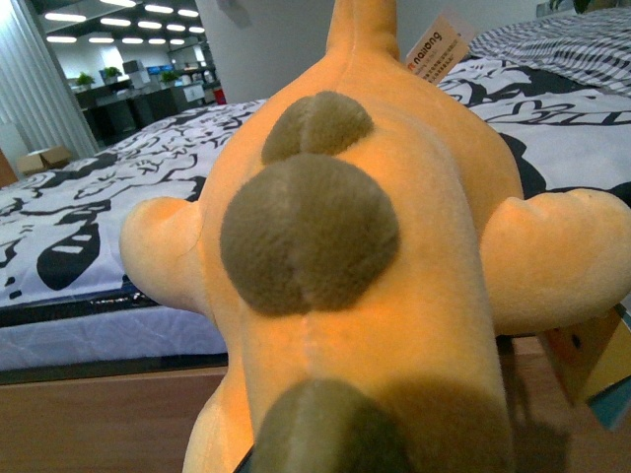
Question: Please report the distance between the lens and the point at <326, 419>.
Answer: The depth is 8.3 cm.

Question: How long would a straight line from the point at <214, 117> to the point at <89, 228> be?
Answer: Straight line: 88.9 cm.

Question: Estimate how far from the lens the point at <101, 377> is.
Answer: The camera is 37.4 cm from the point at <101, 377>.

